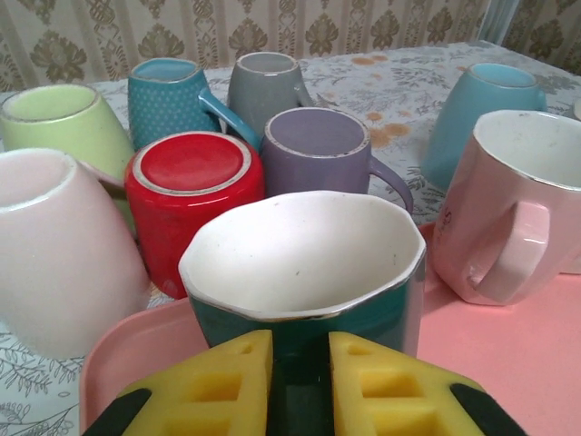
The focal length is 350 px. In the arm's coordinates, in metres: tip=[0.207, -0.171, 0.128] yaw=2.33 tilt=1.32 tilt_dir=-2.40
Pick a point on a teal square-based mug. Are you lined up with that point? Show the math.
Teal square-based mug: pixel (301, 265)
Spot straight below the gripper: (300, 348)
Error right in the image ≈ 0.003 m
Error up in the image ≈ 0.051 m
Image right, in the arm's axes = (cos(yaw), sin(yaw)) = (cos(2.33), sin(2.33)) = (-0.688, 0.725)
Image up, in the arm's axes = (-sin(yaw), cos(yaw)) = (-0.725, -0.688)
Move = error right · image right + error up · image up = 0.003 · (-0.688, 0.725) + 0.051 · (-0.725, -0.688) = (-0.039, -0.033) m
Goal = tip + move = (0.207, -0.171) + (-0.039, -0.033) = (0.168, -0.204) m
Distance to move = √((-0.039)² + (-0.033)²) = 0.051 m
Lined up (within 0.02 m)? 0.051 ≥ 0.02, so no
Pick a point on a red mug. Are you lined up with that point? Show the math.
Red mug: pixel (188, 177)
Spot straight below the gripper: (300, 348)
Error right in the image ≈ -0.060 m
Error up in the image ≈ 0.120 m
Image right, in the arm's axes = (cos(yaw), sin(yaw)) = (cos(2.33), sin(2.33)) = (-0.688, 0.725)
Image up, in the arm's axes = (-sin(yaw), cos(yaw)) = (-0.725, -0.688)
Move = error right · image right + error up · image up = -0.060 · (-0.688, 0.725) + 0.120 · (-0.725, -0.688) = (-0.046, -0.126) m
Goal = tip + move = (0.207, -0.171) + (-0.046, -0.126) = (0.161, -0.297) m
Distance to move = √((-0.046)² + (-0.126)²) = 0.134 m
Lined up (within 0.02 m)? 0.134 ≥ 0.02, so no
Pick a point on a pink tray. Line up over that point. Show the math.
Pink tray: pixel (519, 350)
Spot straight below the gripper: (300, 348)
Error right in the image ≈ 0.146 m
Error up in the image ≈ 0.064 m
Image right, in the arm's axes = (cos(yaw), sin(yaw)) = (cos(2.33), sin(2.33)) = (-0.688, 0.725)
Image up, in the arm's axes = (-sin(yaw), cos(yaw)) = (-0.725, -0.688)
Move = error right · image right + error up · image up = 0.146 · (-0.688, 0.725) + 0.064 · (-0.725, -0.688) = (-0.147, 0.062) m
Goal = tip + move = (0.207, -0.171) + (-0.147, 0.062) = (0.060, -0.109) m
Distance to move = √((-0.147)² + 0.062²) = 0.160 m
Lined up before moving (within 0.02 m)? 0.160 ≥ 0.02, so no
